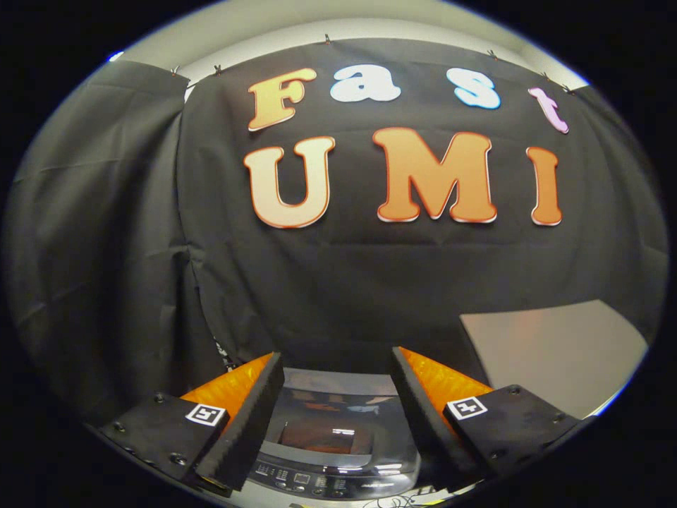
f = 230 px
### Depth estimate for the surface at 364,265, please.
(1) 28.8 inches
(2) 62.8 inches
(1)

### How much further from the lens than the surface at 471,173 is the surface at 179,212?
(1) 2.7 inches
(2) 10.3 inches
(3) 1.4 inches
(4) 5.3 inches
(4)

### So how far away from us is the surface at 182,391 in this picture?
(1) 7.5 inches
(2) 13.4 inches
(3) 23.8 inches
(3)

